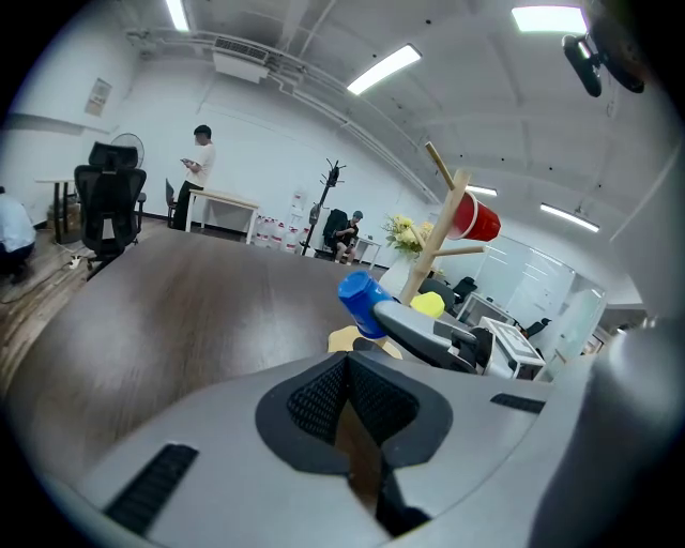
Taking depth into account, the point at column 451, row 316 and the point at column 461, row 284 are 3.7 metres apart.
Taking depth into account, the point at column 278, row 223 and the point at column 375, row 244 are 2.3 metres apart.
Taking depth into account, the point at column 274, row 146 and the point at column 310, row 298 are 3.3 metres apart.
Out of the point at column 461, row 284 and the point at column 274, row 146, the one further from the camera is the point at column 461, row 284.
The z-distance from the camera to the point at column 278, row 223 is 2.8 metres.
